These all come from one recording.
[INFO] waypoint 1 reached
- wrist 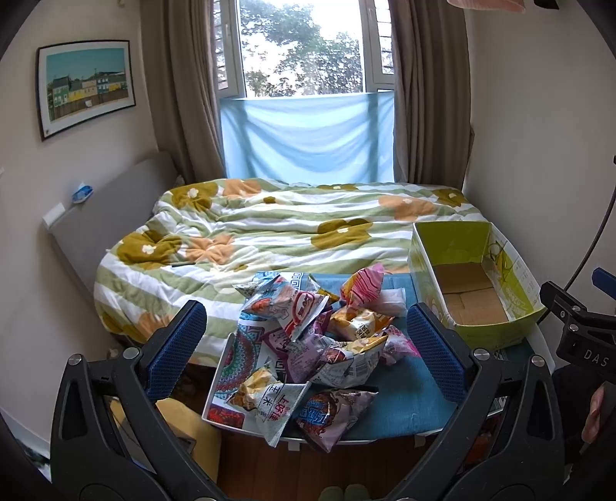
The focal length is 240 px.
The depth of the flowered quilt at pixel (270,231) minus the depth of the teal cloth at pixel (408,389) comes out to eighty-six centimetres.
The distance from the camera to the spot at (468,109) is one hundred twenty centimetres.
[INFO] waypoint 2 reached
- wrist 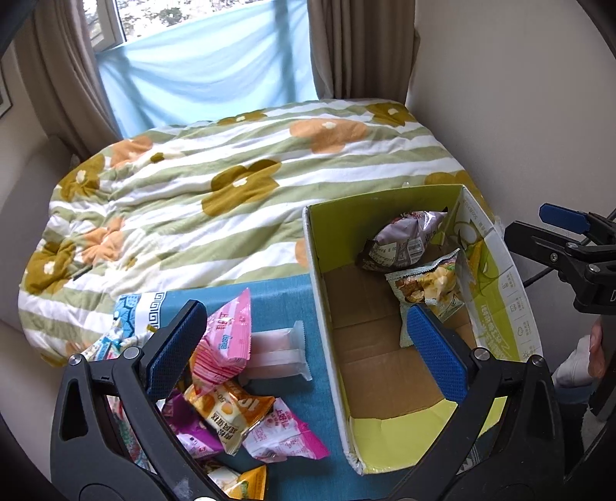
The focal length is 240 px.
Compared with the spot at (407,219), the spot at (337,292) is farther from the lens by seven centimetres.
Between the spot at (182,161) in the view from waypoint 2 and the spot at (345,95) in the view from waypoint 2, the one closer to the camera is the spot at (182,161) in the view from waypoint 2.
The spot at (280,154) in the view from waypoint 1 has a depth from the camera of one hundred sixty-nine centimetres.
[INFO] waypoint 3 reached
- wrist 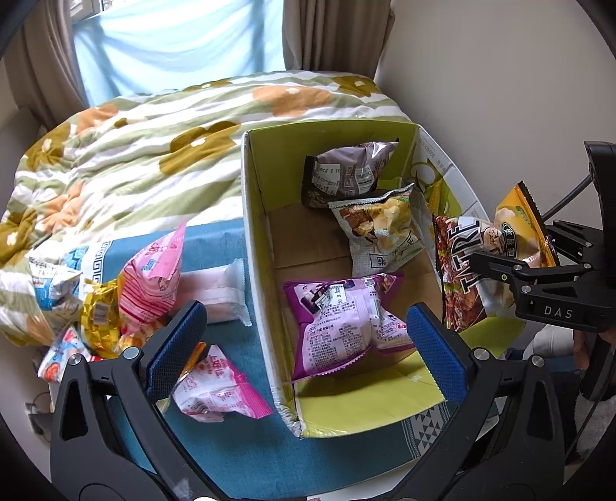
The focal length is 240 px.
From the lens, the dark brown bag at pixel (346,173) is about twenty-eight centimetres away.
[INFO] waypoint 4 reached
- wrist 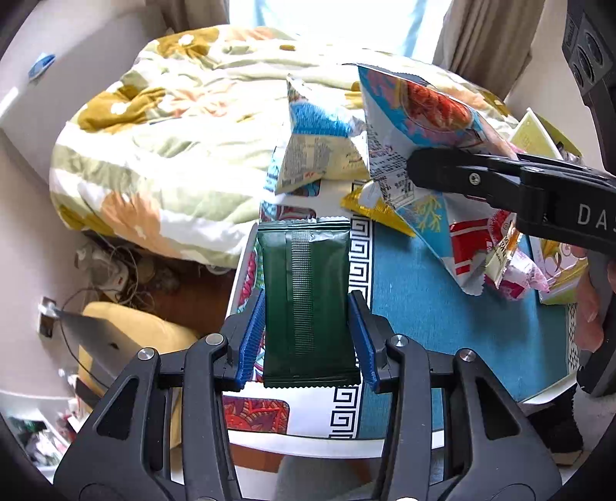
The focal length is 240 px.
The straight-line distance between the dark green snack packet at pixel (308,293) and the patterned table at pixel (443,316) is nineteen centimetres.
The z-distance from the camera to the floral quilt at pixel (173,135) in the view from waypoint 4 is fifty-nine centimetres.
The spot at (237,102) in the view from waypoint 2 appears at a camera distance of one hundred twenty-three centimetres.
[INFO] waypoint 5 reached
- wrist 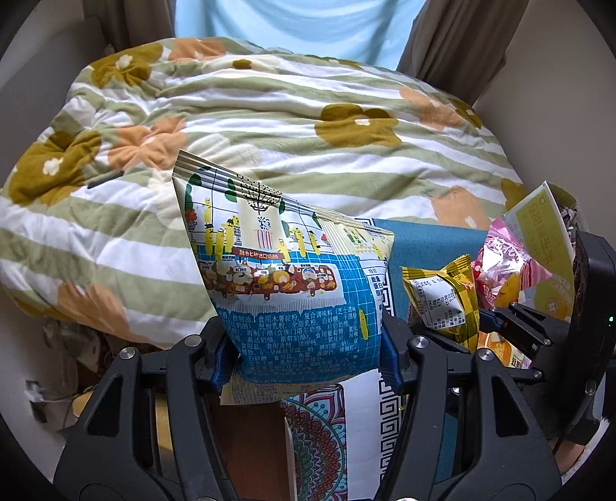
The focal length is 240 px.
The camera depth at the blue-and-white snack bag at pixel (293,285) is eight centimetres.
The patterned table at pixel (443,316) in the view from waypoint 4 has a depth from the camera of twenty-two centimetres.
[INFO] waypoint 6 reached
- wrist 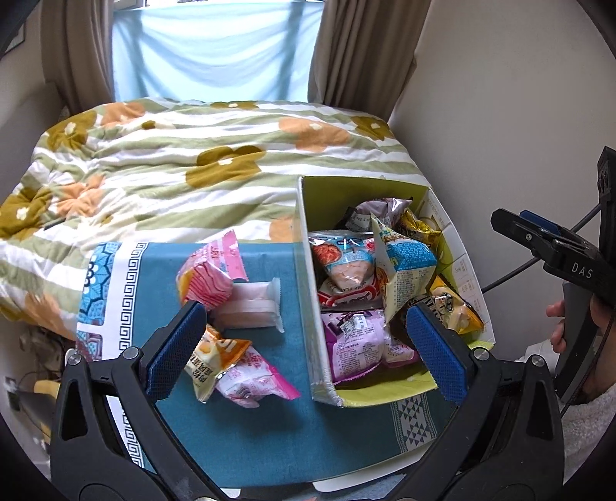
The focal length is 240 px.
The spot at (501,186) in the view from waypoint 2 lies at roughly sixty-nine centimetres from the camera.
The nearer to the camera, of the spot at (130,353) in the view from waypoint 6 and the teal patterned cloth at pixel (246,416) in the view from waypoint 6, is the spot at (130,353) in the view from waypoint 6.
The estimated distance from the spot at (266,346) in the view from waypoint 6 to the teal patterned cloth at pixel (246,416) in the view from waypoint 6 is twelve centimetres.
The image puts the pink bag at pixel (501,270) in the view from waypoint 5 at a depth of twenty-one centimetres.
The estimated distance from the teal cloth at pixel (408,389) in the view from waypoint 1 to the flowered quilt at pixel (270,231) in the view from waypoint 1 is ninety-eight centimetres.
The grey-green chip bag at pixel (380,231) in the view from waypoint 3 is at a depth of twenty-six centimetres.
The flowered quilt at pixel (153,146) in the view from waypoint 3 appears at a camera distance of sixty-nine centimetres.
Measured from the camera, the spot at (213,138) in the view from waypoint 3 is seventy-one centimetres away.
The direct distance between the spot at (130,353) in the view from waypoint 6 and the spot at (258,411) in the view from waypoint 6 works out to thirty centimetres.
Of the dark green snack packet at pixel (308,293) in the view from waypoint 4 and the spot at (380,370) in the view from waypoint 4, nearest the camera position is the spot at (380,370) in the view from waypoint 4.
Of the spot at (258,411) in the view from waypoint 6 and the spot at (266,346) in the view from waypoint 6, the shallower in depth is the spot at (258,411) in the view from waypoint 6.
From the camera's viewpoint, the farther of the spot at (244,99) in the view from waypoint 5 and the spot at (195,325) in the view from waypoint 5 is the spot at (244,99) in the view from waypoint 5.
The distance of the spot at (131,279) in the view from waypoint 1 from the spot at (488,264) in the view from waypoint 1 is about one hundred thirty-two centimetres.
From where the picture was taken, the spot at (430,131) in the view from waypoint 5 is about seventy-four centimetres away.
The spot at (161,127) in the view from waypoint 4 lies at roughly sixty centimetres from the camera.
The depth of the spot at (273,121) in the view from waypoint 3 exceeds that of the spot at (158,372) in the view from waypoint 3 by seventy-two centimetres.
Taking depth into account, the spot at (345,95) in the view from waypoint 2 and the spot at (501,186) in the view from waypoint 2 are ninety-nine centimetres apart.
